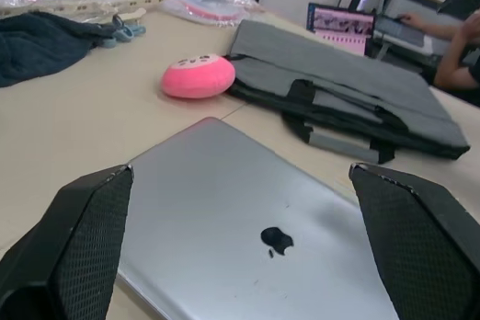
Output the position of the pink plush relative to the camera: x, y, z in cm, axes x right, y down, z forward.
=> (-1.6, -9.1, 47.6)
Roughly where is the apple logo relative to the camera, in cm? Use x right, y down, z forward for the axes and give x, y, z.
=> (5.7, 8.5, 32.6)
